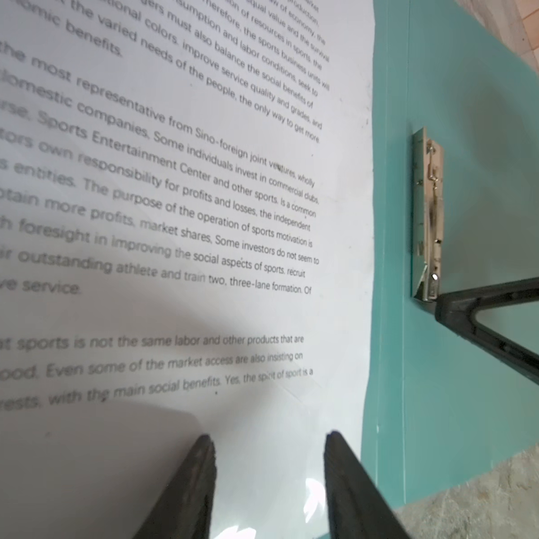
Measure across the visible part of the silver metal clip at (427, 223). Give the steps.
Actual span ~ 9.2 cm
Edges: (427, 302), (428, 138)
Span in the image = sqrt((428 - 427)**2 + (302 - 138)**2) = 164 px
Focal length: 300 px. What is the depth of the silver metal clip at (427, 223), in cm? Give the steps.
Depth = focal length * actual span / span in the image = 300 * 9.2 / 164 = 16.8 cm
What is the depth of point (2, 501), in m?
0.07
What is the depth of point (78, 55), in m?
0.08
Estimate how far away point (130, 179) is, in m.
0.09
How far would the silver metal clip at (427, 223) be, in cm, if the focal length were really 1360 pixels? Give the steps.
Depth = focal length * actual span / span in the image = 1360 * 9.2 / 164 = 76.3 cm
